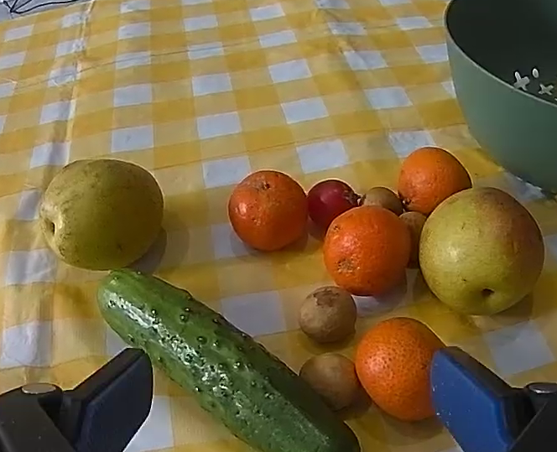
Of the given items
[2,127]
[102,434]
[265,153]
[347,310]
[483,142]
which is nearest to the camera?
[102,434]

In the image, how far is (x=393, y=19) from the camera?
0.549 metres

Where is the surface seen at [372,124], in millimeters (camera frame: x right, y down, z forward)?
(66, -71, 435)

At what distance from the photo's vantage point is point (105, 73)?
51.6 centimetres

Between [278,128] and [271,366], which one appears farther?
[278,128]

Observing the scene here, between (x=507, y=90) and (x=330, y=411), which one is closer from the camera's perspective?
(x=330, y=411)

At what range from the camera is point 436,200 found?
1.110ft

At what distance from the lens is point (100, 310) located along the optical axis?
316 mm

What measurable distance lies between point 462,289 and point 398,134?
0.166 metres

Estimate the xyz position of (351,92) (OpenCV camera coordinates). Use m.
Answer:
(0.055, -0.101, 0.467)

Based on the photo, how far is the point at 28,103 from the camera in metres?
0.496

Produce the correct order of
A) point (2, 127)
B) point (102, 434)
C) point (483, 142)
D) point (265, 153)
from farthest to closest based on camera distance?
point (2, 127), point (265, 153), point (483, 142), point (102, 434)

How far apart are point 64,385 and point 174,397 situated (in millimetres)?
60

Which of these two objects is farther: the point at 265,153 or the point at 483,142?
the point at 265,153

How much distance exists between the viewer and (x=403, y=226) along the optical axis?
1.048 ft

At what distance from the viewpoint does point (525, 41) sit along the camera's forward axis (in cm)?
45.1

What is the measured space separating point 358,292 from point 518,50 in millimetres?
263

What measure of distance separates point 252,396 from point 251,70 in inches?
12.38

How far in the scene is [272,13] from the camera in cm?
57.1

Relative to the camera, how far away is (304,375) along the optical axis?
11.07 inches

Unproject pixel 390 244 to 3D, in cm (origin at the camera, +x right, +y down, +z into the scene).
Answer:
(5.6, 0.9, 31.1)

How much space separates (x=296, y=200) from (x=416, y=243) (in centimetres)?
7.0

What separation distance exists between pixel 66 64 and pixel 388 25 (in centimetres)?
29.6
